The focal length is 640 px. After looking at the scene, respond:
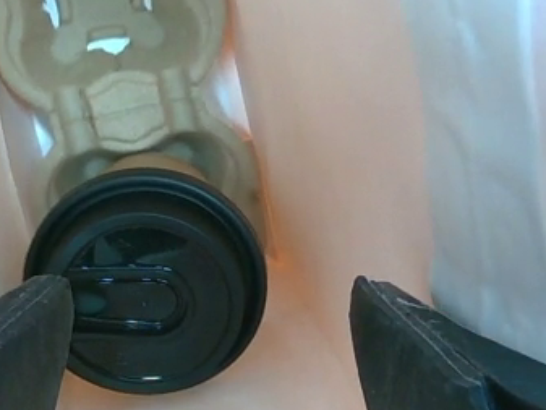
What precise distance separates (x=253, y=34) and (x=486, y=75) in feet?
0.565

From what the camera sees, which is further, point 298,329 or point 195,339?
point 298,329

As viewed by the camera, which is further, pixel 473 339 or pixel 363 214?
pixel 363 214

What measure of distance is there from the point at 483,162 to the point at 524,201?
0.44 inches

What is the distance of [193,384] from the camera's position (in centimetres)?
24.3

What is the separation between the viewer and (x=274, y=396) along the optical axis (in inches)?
9.65

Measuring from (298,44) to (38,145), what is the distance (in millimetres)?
143

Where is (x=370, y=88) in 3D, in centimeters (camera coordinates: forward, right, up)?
(18.2, 2.7, 3.3)

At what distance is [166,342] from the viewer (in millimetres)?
236

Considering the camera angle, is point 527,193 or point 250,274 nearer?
point 527,193

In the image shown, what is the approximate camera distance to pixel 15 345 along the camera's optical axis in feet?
0.336

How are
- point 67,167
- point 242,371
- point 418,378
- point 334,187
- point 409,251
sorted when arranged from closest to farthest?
point 418,378 < point 409,251 < point 334,187 < point 242,371 < point 67,167

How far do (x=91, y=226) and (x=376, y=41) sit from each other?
0.379 feet

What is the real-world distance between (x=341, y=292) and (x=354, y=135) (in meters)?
0.066

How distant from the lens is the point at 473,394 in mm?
81

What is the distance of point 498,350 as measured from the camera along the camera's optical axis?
99 millimetres

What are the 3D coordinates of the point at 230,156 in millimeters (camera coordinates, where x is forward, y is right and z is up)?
(302, -20, 23)

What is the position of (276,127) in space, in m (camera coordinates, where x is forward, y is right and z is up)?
(0.270, 0.001, 0.033)

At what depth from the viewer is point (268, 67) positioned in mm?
262

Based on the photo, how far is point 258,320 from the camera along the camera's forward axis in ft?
0.801

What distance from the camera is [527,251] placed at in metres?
0.115

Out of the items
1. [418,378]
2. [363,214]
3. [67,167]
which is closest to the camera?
[418,378]

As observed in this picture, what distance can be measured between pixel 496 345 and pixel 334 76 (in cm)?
12.1
